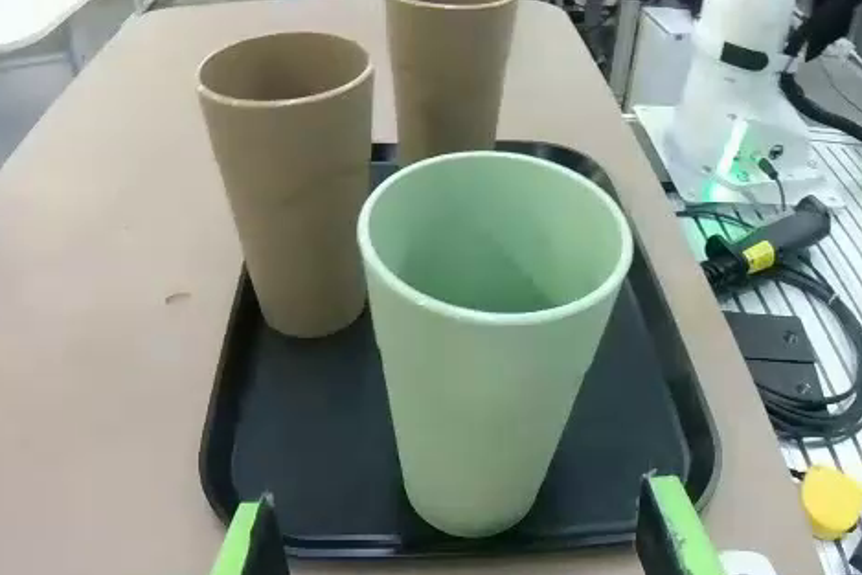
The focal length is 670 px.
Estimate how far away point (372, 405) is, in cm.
34.7
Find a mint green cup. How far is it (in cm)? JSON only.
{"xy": [497, 256], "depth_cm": 26.3}
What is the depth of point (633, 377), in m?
0.372
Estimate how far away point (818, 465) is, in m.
0.477
